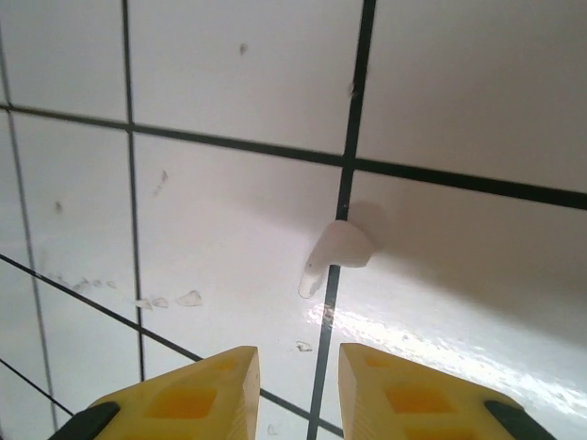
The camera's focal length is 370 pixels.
Query: Find the depth of the tiled table seen at 225,81.
A: 72 mm
B: 233 mm
C: 129 mm
Result: C
Query: How far back from the lens is pixel 543,344?
A: 1036 mm
B: 98 mm
C: 472 mm
D: 215 mm
Result: B
Query: I'd like to know the distance between pixel 494,136 and the tiled table seen at 225,81.
A: 141 mm
B: 86 mm
Result: B
Query: Pixel 502,256 — depth?
A: 201 mm
B: 412 mm
C: 98 mm
Result: C
Query: Does pixel 416,22 appear closer to the camera than pixel 353,209 in this picture?
A: No
B: Yes
Result: B
